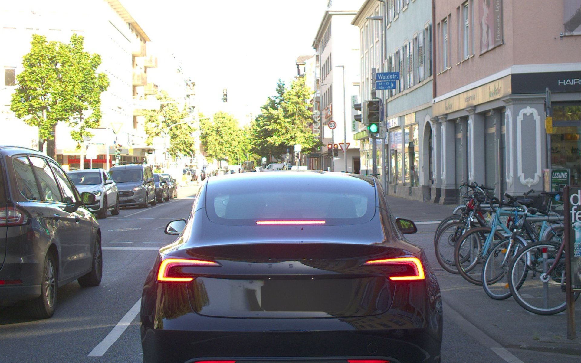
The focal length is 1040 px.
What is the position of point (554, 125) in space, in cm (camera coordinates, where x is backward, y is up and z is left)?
(-2703, 136, -694)

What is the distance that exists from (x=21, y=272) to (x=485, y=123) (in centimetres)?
2468

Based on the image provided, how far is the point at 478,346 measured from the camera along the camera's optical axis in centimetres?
863

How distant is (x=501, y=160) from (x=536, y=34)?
239 inches

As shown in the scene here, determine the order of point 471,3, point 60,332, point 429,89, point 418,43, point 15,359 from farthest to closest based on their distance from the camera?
point 418,43, point 429,89, point 471,3, point 60,332, point 15,359

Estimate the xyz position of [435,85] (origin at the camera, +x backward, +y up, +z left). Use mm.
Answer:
(-42111, 3723, -5955)

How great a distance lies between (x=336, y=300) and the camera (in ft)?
18.7

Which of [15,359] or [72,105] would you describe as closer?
[15,359]

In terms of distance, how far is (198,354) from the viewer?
18.7 feet

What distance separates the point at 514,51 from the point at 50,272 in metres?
20.6

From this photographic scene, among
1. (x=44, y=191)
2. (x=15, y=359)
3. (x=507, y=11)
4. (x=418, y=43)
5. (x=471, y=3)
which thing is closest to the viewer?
(x=15, y=359)

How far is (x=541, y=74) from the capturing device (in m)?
27.0

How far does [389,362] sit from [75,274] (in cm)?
594

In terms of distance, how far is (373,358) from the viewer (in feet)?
18.6

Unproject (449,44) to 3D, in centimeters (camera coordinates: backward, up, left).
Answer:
(-3882, 494, -602)

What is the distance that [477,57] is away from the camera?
111 ft

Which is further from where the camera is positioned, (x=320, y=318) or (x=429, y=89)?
(x=429, y=89)

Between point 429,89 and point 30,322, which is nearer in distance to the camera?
point 30,322

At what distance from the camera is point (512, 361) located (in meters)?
7.99

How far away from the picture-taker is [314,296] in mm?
5695

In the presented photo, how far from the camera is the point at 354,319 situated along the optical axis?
592 cm

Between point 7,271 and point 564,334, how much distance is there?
4938 mm

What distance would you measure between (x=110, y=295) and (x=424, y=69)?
3427 cm
